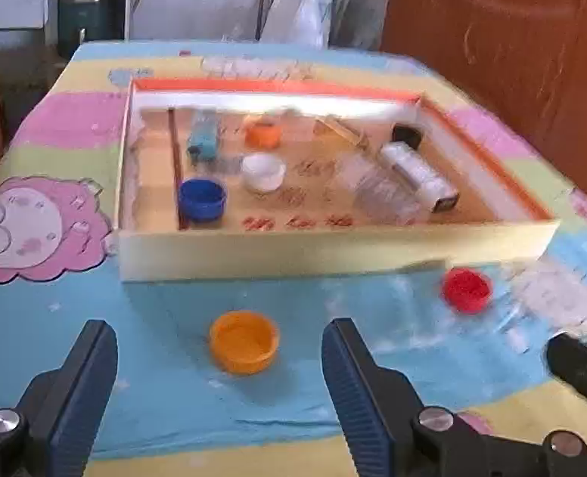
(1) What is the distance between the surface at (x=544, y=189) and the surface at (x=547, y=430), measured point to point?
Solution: 29.1 cm
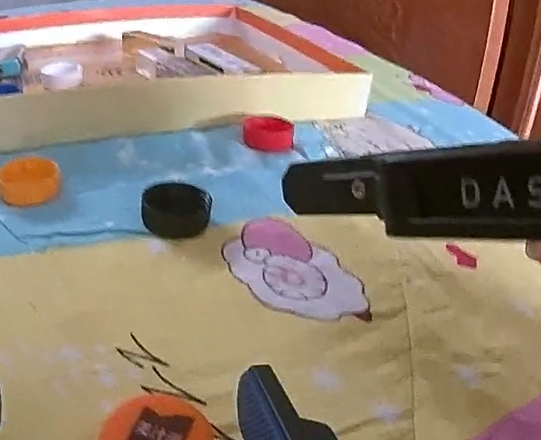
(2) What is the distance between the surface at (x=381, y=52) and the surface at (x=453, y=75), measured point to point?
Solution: 17.1 cm
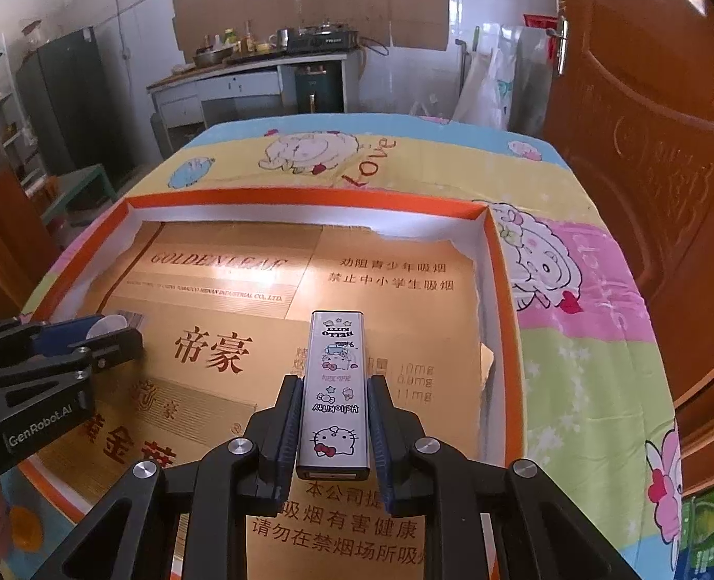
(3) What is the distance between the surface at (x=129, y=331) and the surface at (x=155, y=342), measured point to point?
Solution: 1.9 cm
